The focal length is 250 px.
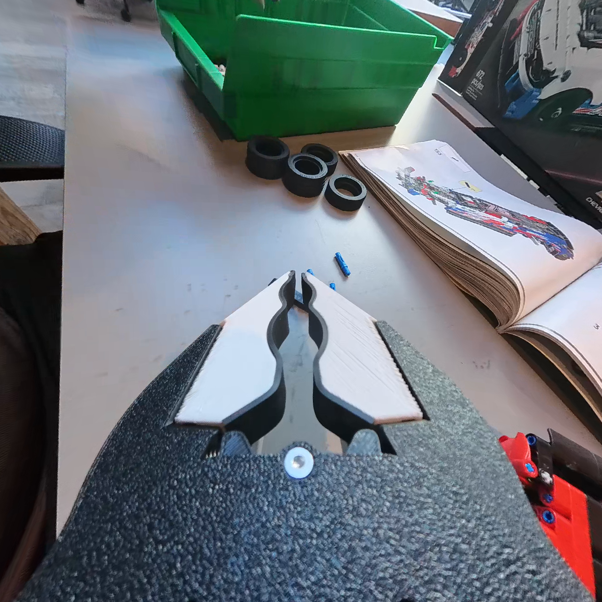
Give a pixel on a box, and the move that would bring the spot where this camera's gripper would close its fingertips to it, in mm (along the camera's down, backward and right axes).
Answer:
(537, 65), offset (-364, -253, 380)

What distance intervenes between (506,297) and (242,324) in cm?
22.2

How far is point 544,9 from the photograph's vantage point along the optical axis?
387 mm

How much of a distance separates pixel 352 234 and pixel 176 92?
11.46 inches

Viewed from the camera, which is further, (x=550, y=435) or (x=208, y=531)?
(x=550, y=435)

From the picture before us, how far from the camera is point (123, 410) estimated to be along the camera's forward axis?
5.55 inches

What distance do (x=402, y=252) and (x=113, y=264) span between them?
248mm

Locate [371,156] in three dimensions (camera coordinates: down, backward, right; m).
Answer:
(-0.174, -0.304, 0.085)

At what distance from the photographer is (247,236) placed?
0.730ft

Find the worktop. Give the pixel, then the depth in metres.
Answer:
(163, 228), 0.208 metres

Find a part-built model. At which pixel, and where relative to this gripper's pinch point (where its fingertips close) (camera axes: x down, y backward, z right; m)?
[560,508], offset (0.110, 0.036, 0.120)

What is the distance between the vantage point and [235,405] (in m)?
0.067

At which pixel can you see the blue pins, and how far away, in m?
(342, 264), 0.222 m

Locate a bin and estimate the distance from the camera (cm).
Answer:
(312,81), 26.7 cm

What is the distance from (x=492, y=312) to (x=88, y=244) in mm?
332

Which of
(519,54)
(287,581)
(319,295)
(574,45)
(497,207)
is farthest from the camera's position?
(519,54)

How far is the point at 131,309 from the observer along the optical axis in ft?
0.556

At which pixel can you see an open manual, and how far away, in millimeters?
[472, 228], 241 millimeters

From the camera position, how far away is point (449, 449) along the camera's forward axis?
0.058 m

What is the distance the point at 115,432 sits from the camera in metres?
0.061

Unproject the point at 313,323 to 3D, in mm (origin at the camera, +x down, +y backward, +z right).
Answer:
(9, -105, 5)

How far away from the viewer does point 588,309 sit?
0.209m

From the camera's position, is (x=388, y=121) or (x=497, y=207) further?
(x=388, y=121)
